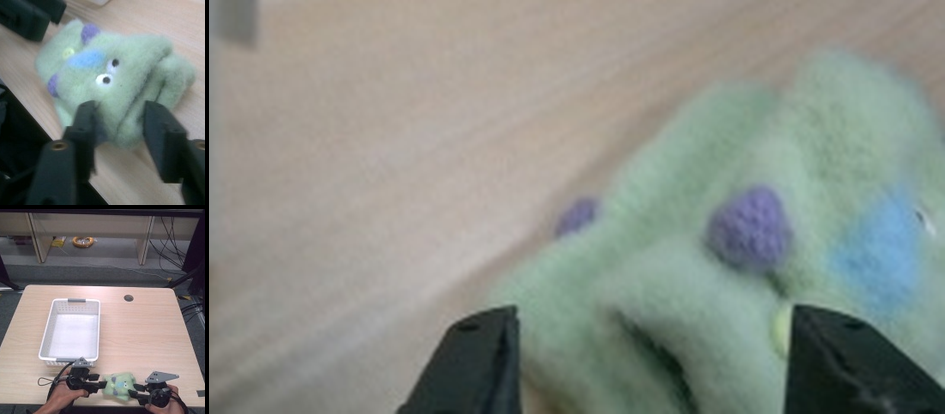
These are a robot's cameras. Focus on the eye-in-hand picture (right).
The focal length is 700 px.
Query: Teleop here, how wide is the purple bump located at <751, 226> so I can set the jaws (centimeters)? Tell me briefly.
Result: About 1.5 centimeters across.
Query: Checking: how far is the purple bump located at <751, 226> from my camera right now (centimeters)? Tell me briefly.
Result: 13.0 centimeters, roughly.
